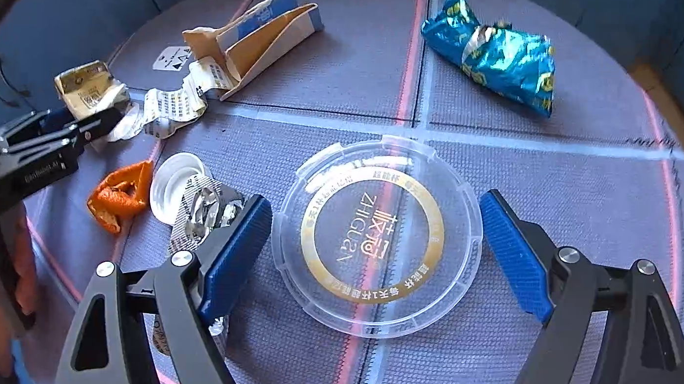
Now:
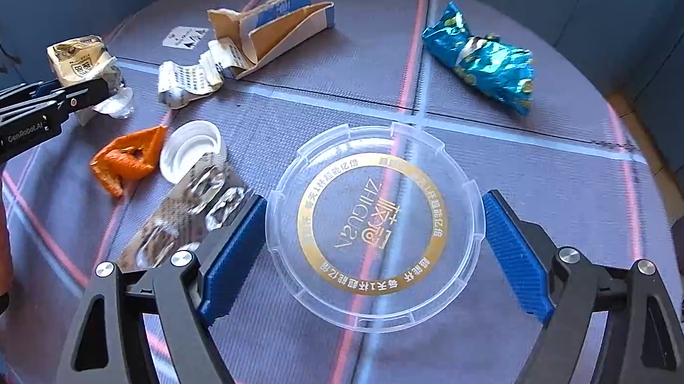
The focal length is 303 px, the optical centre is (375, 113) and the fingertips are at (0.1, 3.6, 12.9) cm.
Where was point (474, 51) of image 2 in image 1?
[482, 44]
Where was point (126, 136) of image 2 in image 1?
[118, 171]
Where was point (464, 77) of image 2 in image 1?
[473, 77]
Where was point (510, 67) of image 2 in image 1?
[526, 60]
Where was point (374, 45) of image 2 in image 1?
[369, 48]
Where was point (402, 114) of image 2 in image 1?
[401, 127]
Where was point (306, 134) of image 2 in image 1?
[293, 158]
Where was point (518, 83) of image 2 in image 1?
[536, 79]
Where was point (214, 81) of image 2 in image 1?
[197, 106]
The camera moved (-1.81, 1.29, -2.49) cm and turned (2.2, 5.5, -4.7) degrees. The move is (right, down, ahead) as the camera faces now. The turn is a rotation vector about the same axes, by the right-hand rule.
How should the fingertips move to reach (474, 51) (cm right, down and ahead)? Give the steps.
In image 1: (482, 44)
Lens distortion: small
Without the rotation = (482, 44) rotated by (-2.2, -5.5, 4.7) degrees = (454, 65)
Shift in x = 454 - 474 = -20 px
Pixels from centre = 454 - 375 = 79 px
Depth = (focal length * move right - pixels from centre * move ahead) / shift = (303 * (-1.81) - 79 * (-2.49)) / (-20) = (-548.43 - (-196.71)) / (-20) = -351.72 / (-20) = 17.6 cm
Right of the camera ≈ 6.1 cm
Down from the camera ≈ -3.8 cm
From the fingertips = (right, down, depth) - fingertips = (6.1, -3.8, 17.6) - (0.1, 3.6, 12.9) = (6.0, -7.4, 4.7) cm
Between the fingers? no
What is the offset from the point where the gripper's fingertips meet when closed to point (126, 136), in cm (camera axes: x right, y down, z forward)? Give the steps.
In image 1: (118, 171)
Lens distortion: too large to triangulate
Depth ≈ 14.3 cm
Right of the camera ≈ -15.7 cm
Down from the camera ≈ 1.4 cm
From the fingertips = (right, down, depth) - fingertips = (-15.7, 1.4, 14.3) - (0.1, 3.6, 12.9) = (-15.8, -2.2, 1.4) cm
Between the fingers? no
